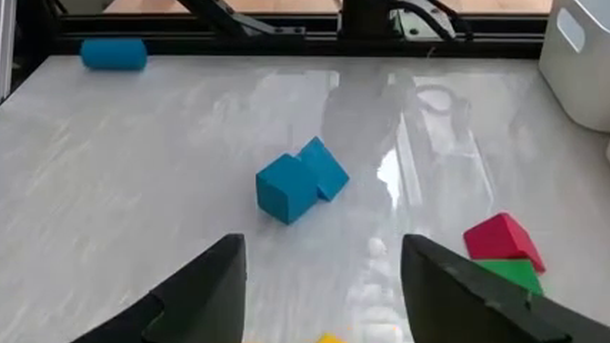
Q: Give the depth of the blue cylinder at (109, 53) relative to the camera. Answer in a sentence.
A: The camera is separated from the blue cylinder at (109, 53) by 0.474 m.
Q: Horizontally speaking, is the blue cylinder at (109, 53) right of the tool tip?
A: No.
